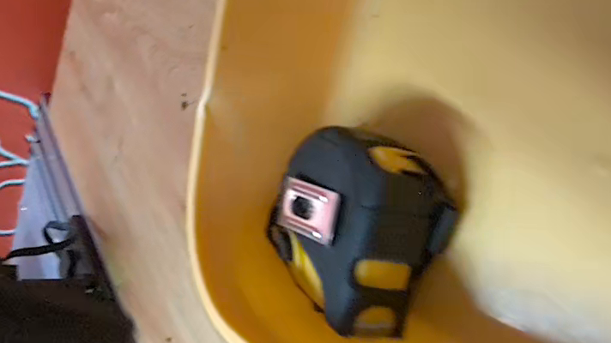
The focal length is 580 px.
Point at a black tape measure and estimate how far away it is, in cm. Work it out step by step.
Location: (365, 213)
Edges: (316, 305), (398, 144)
Size in pixels = √((398 − 316)² + (305 − 144)²) = 181 px
Actual size ≈ 6.1 cm
Distance = focal length × actual size ÷ size in pixels = 580 × 6.1 ÷ 181 = 19.5 cm
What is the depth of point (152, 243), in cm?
41.8
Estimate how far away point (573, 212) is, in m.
0.170
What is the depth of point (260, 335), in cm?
20.3
